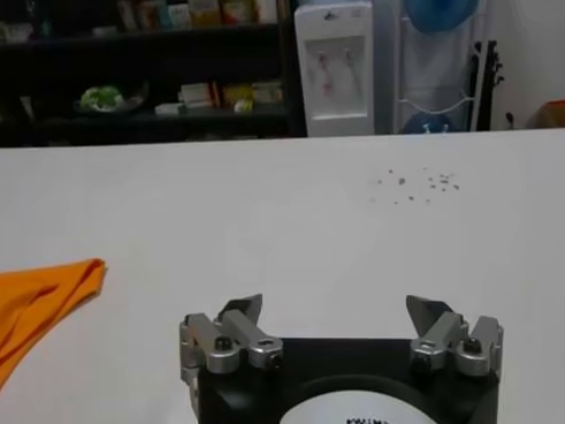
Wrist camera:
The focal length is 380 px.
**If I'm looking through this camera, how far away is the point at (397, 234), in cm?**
40.8

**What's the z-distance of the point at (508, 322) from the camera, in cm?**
29.4

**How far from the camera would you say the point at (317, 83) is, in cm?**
157.3

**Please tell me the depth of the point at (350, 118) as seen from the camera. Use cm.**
161.9

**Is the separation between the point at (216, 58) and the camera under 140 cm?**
No.

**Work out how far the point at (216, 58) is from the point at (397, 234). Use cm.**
179.5

